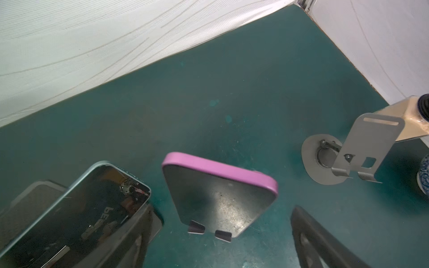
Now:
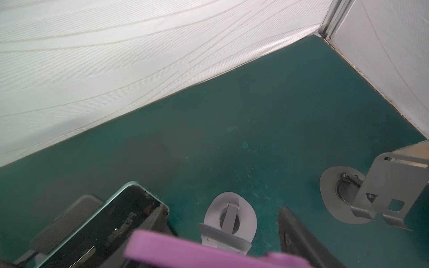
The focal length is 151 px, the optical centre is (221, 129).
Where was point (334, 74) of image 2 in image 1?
[313, 45]
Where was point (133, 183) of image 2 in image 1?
[104, 163]
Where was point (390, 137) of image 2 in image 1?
[361, 105]
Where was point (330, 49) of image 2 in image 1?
[310, 21]
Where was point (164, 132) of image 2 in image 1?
[137, 110]
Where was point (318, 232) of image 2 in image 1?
[300, 196]
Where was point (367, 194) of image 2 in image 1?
[345, 155]
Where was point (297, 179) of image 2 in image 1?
[281, 149]
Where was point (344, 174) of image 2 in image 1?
[323, 141]
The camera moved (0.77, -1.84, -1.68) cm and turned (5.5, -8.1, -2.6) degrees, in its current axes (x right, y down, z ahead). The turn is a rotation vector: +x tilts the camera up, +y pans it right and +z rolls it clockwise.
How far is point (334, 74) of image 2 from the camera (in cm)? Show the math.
Match in image 1: (313, 45)
Lens distortion: small, but non-square pixels can throw off triangulation
Depth by eye ≈ 33.8 cm
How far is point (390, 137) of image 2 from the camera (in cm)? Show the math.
Match in image 1: (361, 105)
Lens distortion: small
Without the rotation = (361, 105) rotated by (-5.5, 8.1, 2.6) degrees = (406, 125)
Shift in x = 406 − 390 = 16 px
Pixels from centre = 406 − 221 = 185 px
Depth = (focal length × move right − pixels from centre × move ahead) / shift = (151 × 0.77 − 185 × (-1.68)) / 16 = (116.27 − (-310.8)) / 16 = 427.07 / 16 = 26.7 cm
